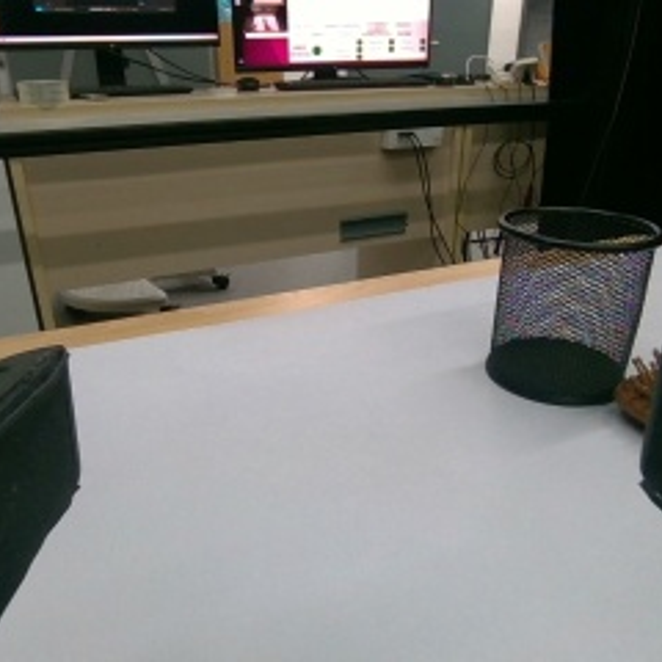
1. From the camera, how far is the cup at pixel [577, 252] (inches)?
12.2 in.
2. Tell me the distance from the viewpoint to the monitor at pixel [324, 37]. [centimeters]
174.5 cm.
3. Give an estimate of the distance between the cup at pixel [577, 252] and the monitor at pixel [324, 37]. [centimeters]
165.3 cm.
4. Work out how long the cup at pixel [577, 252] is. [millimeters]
124 mm.
